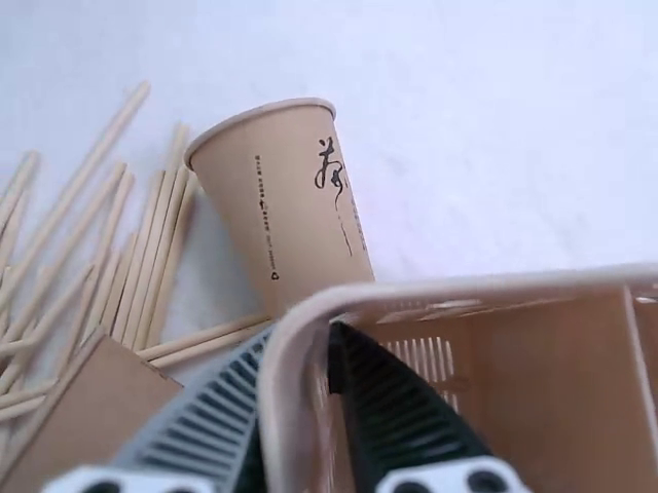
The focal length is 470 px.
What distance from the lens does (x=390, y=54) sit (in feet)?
0.828

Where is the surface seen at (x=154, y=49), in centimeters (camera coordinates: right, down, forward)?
(-8.9, -10.4, 25.3)

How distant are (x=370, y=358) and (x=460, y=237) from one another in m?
0.149

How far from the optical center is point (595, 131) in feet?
0.847

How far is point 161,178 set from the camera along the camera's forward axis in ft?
0.801

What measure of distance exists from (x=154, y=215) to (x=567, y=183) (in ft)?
0.726

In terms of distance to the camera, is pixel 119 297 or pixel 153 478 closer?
pixel 153 478

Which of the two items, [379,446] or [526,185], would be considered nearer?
[379,446]

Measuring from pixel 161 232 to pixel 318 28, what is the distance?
0.454 ft

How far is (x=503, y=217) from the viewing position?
0.250 meters

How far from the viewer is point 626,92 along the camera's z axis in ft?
0.858

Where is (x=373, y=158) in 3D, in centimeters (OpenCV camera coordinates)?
(2.8, -4.4, 24.5)

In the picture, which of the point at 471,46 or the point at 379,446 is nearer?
the point at 379,446

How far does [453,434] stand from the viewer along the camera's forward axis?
0.291 feet

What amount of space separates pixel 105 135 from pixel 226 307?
11.1cm

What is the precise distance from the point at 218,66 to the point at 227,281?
116 millimetres

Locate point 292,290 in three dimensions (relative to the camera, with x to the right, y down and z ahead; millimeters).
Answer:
(-12, 20, 196)

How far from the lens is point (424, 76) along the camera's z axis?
9.91 inches

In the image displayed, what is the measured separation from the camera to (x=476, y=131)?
25.1 centimetres

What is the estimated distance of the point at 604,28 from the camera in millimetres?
263

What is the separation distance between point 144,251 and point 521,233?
0.199m
